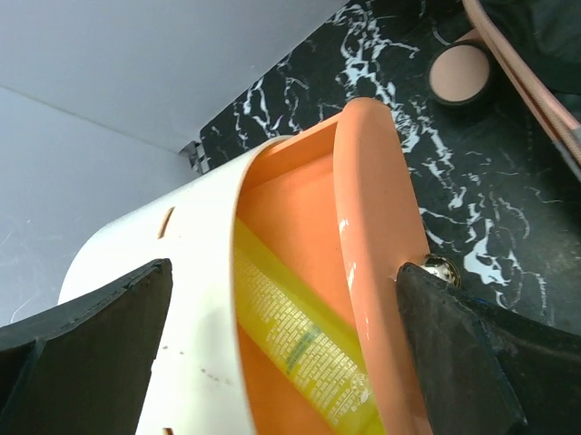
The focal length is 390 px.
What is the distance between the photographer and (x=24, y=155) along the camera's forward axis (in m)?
0.416

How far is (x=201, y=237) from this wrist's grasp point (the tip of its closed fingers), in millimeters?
62

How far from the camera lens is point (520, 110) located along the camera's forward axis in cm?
34.6

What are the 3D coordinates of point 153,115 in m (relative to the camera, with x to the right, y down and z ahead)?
(-0.189, -0.142, 0.543)

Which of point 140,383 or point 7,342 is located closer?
point 7,342

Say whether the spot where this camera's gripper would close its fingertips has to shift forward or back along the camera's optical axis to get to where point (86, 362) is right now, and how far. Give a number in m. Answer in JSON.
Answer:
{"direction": "back", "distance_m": 0.063}

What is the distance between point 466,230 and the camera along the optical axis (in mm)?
355

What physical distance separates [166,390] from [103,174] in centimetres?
38.2

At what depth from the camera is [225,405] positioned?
0.526 ft

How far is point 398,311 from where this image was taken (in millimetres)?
135

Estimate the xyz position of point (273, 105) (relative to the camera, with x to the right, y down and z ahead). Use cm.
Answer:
(-2.2, -14.7, 51.5)

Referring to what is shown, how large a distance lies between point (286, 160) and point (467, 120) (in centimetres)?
22.7

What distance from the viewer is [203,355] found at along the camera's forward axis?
0.171m

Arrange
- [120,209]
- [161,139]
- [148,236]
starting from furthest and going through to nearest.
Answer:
1. [161,139]
2. [120,209]
3. [148,236]

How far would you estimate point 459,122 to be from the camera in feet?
1.230

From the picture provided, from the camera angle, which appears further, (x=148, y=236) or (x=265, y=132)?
(x=265, y=132)

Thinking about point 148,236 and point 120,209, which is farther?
point 120,209

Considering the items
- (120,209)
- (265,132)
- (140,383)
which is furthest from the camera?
(265,132)

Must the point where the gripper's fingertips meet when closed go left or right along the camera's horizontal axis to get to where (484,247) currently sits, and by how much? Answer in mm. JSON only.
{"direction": "right", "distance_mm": 174}

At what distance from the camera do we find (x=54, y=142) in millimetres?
456

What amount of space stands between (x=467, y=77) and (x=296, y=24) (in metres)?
0.244

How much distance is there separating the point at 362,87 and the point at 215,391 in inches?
14.69

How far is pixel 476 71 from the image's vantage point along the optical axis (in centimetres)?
32.7

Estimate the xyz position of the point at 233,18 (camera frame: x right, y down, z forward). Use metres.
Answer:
(-0.066, -0.231, 0.455)

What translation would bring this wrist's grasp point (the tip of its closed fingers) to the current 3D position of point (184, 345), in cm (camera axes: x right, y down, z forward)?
(-4.6, 4.0, 2.9)

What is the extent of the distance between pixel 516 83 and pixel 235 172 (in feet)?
0.614

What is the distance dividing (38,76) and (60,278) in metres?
0.237
